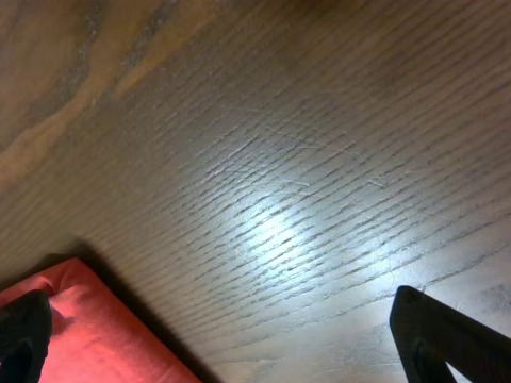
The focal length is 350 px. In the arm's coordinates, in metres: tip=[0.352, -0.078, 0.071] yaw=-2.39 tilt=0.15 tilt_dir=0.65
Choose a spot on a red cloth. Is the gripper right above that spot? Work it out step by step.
Red cloth: at (106, 349)
Spot straight below the gripper: (245, 194)
Offset right in the picture ≈ -0.073 m
Offset up in the picture ≈ -0.088 m
Picture right, in the arm's axes = (cos(yaw), sin(yaw)) = (cos(-2.39), sin(-2.39)) = (-0.731, -0.683)
Picture up, in the arm's axes = (-sin(yaw), cos(yaw)) = (0.683, -0.731)
Move = offset right × picture right + offset up × picture up = -0.073 × (-0.731, -0.683) + (-0.088) × (0.683, -0.731) = (-0.007, 0.114) m
Target = tip + move = (0.352, -0.078) + (-0.007, 0.114) = (0.345, 0.036) m
Distance to move = √((-0.007)² + 0.114²) = 0.114 m
Lined up (within 0.02 m)? 0.114 ≥ 0.02, so no
